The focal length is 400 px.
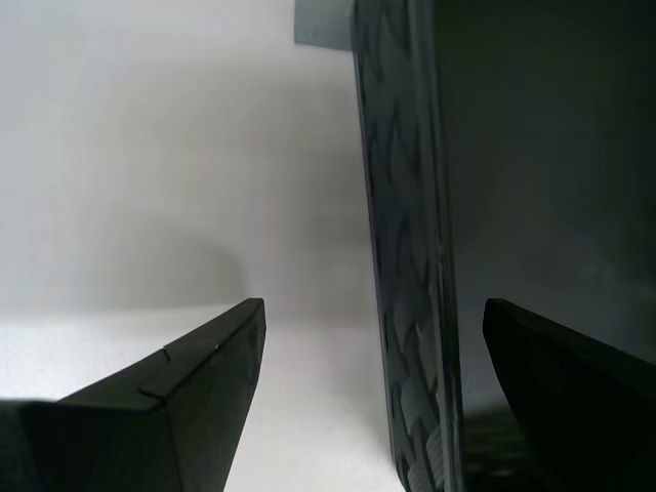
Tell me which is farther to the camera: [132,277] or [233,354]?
[132,277]

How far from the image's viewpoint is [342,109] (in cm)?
12.2

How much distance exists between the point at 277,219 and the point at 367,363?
55mm

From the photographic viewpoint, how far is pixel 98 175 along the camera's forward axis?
11.0 cm

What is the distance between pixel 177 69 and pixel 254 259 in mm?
58

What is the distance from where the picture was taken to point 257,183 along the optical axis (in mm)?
119

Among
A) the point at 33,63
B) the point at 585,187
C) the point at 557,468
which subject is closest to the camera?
the point at 557,468

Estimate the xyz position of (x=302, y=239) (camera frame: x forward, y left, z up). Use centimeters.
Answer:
(12.3, 1.0, 0.3)

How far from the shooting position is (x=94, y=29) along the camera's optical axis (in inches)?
4.20

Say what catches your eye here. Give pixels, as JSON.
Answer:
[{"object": "wall", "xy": [405, 257]}]

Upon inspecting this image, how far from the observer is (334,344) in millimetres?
128

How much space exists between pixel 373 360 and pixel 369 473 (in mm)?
41

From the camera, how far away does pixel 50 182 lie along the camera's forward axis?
0.108m

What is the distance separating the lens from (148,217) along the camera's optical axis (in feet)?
0.374

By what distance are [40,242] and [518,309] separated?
127mm

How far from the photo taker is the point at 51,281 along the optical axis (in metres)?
0.110

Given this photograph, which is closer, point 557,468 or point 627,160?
point 557,468

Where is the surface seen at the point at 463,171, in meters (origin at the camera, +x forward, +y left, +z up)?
(0.127, -0.040, 0.025)
